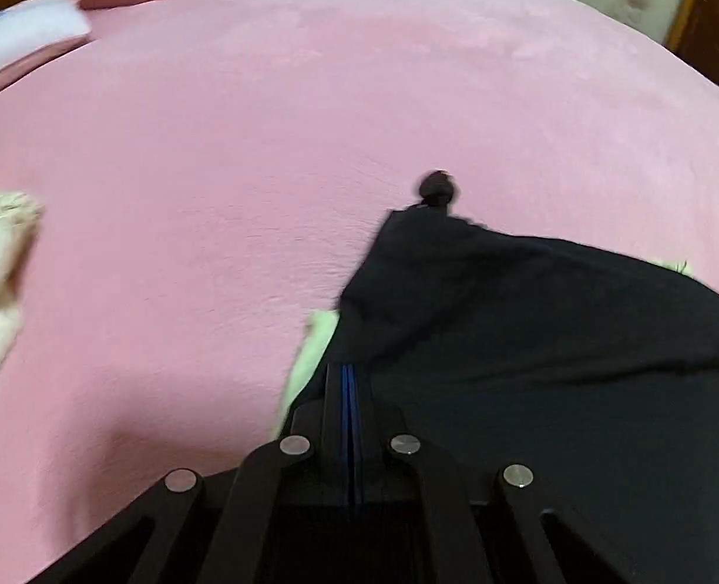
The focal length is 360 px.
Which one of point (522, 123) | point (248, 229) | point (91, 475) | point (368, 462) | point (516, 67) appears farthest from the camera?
point (516, 67)

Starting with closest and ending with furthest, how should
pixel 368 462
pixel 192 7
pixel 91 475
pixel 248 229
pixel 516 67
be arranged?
pixel 368 462 < pixel 91 475 < pixel 248 229 < pixel 516 67 < pixel 192 7

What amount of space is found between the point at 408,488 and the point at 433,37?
0.484 meters

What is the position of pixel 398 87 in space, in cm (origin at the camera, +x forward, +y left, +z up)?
(29.2, -3.8, 18.6)

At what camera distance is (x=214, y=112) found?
262mm

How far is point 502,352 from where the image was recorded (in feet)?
0.478

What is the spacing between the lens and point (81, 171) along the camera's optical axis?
0.741ft

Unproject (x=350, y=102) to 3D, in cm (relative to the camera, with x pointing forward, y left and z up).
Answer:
(27.3, 0.6, 15.8)

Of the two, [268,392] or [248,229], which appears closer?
[268,392]

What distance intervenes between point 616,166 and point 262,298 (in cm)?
33.0

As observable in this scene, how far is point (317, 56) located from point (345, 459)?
0.380 meters

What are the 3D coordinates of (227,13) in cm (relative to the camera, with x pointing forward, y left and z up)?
(41.6, 20.0, 43.8)

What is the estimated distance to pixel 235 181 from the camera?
0.222 meters

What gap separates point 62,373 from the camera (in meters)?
0.149

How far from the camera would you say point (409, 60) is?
12.87 inches

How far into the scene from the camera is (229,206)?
0.691 ft

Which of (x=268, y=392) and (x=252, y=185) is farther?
(x=252, y=185)

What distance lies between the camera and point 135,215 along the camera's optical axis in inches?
8.03

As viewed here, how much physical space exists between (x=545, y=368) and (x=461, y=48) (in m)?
0.400

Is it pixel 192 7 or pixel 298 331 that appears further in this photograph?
pixel 192 7

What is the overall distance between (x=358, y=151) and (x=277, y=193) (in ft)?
0.221

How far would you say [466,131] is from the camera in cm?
26.3

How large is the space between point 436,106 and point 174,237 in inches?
9.27
